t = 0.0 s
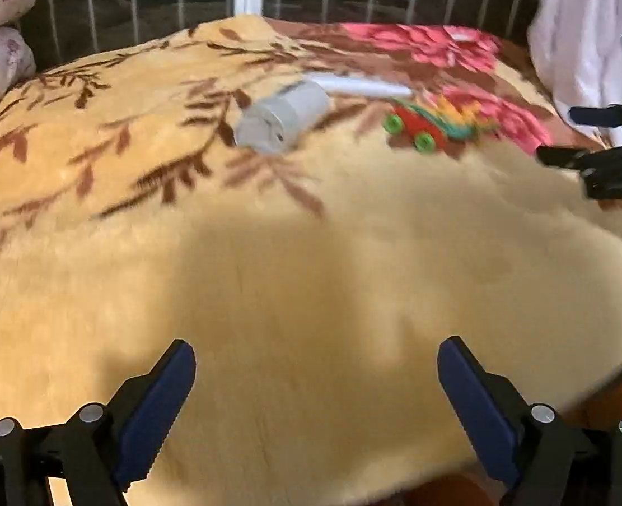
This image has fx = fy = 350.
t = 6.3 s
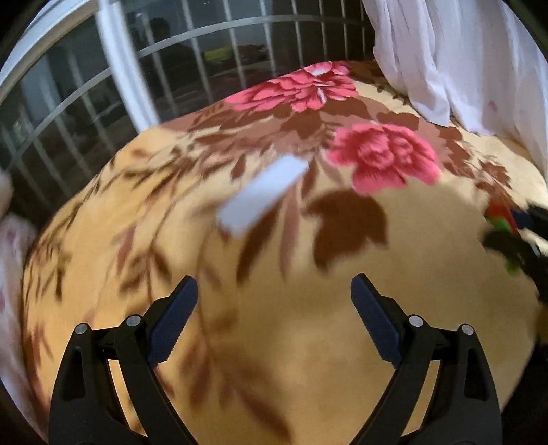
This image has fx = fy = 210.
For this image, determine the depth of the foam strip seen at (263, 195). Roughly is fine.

209 millimetres

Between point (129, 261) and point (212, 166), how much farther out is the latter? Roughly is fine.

91 millimetres

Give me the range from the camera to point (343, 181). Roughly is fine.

243 millimetres

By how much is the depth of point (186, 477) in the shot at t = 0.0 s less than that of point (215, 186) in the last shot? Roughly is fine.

148 millimetres

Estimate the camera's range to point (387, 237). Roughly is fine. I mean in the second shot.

193 millimetres

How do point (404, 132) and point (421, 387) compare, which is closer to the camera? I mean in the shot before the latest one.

point (421, 387)

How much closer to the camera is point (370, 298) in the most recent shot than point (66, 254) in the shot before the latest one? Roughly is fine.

82 millimetres

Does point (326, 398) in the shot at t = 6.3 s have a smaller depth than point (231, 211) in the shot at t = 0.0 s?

yes

